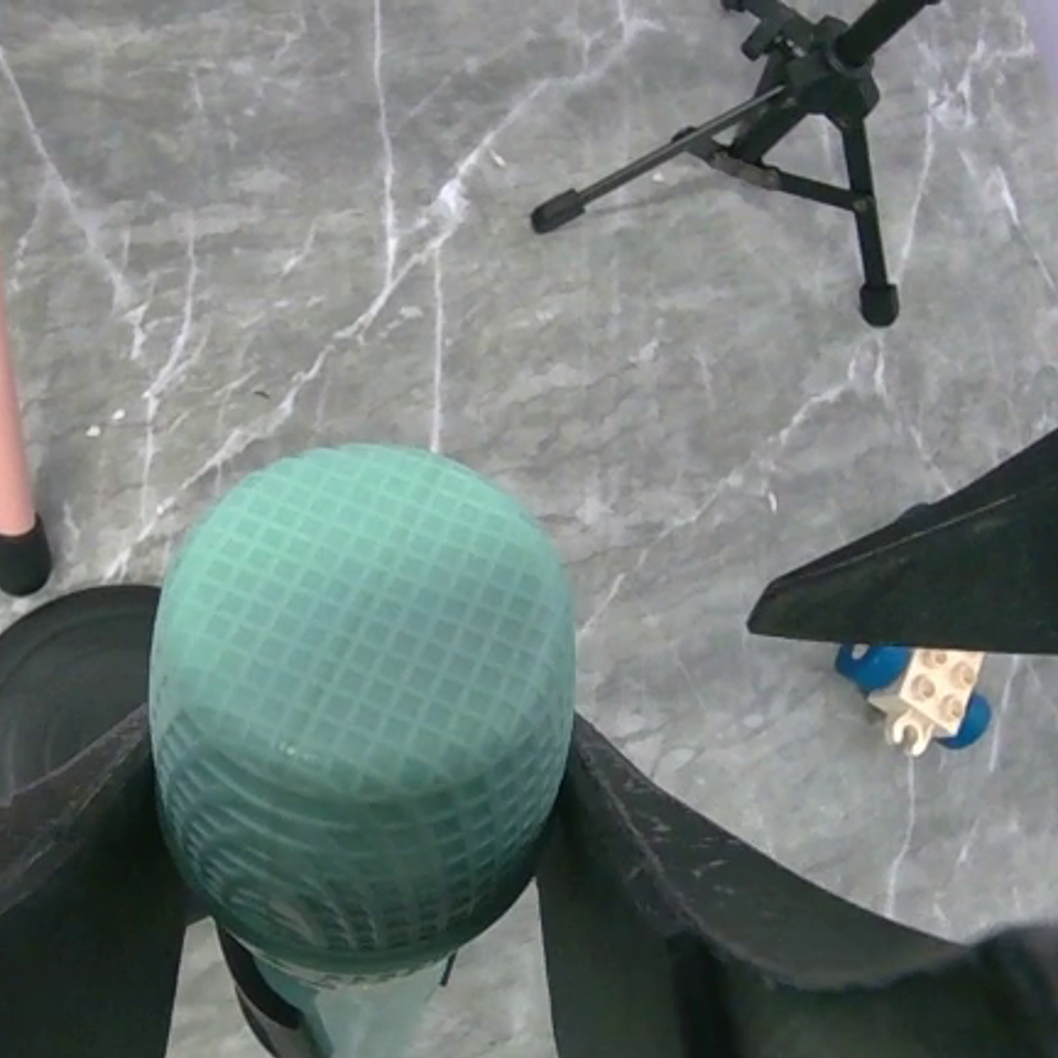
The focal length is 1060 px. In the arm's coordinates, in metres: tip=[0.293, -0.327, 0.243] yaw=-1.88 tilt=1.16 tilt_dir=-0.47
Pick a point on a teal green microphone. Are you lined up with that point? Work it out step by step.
Teal green microphone: pixel (363, 637)
Spot straight below the gripper: (372, 718)
Gap right in the picture ≈ -0.016 m
Gap up in the picture ≈ 0.000 m
Picture right, in the arm's axes = (cos(yaw), sin(yaw)) = (cos(-1.88), sin(-1.88)) = (-0.304, -0.953)
Picture up, in the arm's axes = (-sin(yaw), cos(yaw)) = (0.953, -0.304)
Move = gap right × picture right + gap up × picture up = -0.016 × (-0.304, -0.953) + 0.000 × (0.953, -0.304) = (0.005, 0.015) m
New position = tip + move = (0.293, -0.327) + (0.005, 0.015) = (0.298, -0.312) m
Distance to move = √(0.005² + 0.015²) = 0.016 m
Lined up (within 0.02 m)? 0.016 < 0.02, so yes
